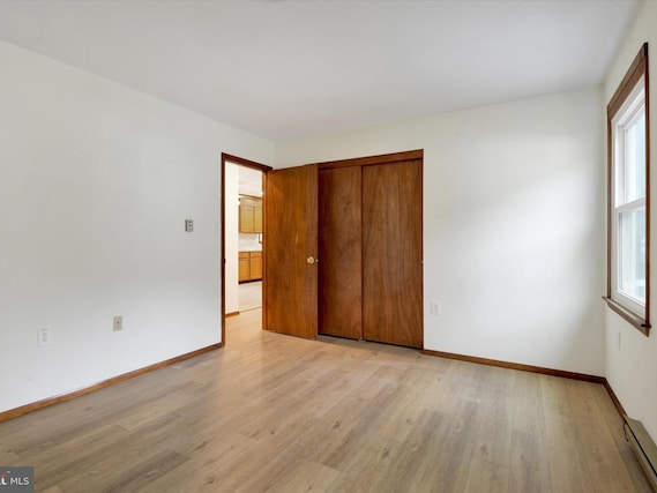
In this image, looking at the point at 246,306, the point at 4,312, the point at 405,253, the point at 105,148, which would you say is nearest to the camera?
the point at 4,312

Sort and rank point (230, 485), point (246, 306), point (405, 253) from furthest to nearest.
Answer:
point (246, 306)
point (405, 253)
point (230, 485)

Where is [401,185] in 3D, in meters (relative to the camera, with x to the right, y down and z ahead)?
(0.75, -0.64, 3.68)

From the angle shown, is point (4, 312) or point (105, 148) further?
point (105, 148)

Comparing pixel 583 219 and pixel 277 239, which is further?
pixel 277 239

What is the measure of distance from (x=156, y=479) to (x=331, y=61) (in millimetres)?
2572

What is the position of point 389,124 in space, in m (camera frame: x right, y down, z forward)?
(0.62, -1.26, 3.64)

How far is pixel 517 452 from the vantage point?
1854 mm

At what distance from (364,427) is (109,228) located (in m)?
2.31

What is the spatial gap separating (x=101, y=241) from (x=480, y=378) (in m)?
3.13

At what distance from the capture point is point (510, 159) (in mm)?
3054

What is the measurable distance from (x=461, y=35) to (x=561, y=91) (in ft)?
4.40

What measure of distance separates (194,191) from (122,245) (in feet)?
2.80

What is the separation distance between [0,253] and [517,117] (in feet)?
12.7

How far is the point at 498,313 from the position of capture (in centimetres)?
313

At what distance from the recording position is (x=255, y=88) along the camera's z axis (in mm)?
2784

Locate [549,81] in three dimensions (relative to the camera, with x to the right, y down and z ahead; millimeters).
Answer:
(1661, -1246, 2694)

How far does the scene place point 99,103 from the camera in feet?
8.54

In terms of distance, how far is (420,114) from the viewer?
11.2 ft

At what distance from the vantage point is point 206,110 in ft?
10.7

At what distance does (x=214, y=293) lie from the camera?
11.7ft

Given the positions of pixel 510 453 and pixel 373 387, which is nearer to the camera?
pixel 510 453

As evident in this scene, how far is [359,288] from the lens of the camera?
3939mm
